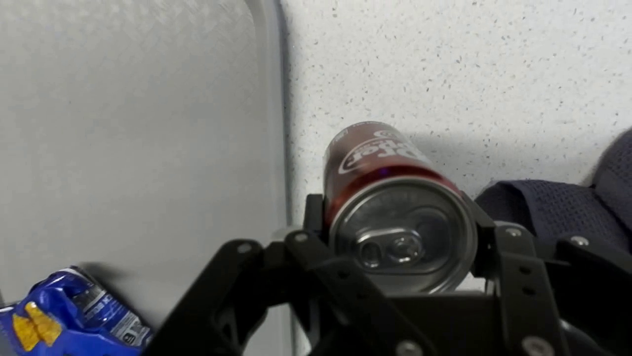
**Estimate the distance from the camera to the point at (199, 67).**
Approx. 278 millimeters

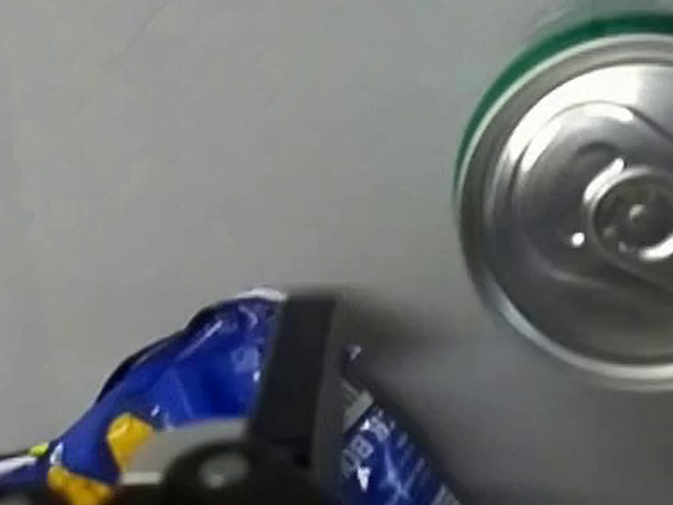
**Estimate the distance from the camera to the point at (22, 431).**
Approx. 336 millimeters

